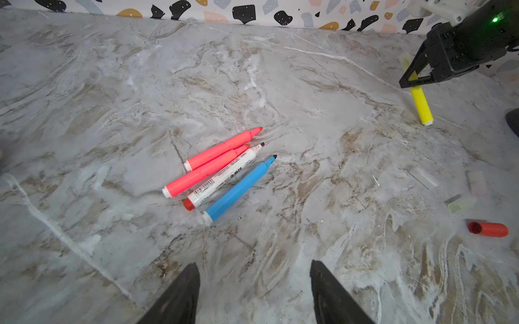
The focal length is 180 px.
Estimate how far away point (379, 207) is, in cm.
24.7
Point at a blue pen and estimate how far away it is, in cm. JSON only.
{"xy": [222, 204], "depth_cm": 20.8}
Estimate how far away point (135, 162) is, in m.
0.232
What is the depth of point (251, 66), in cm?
35.4
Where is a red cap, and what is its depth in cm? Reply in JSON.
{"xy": [188, 204], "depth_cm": 20.2}
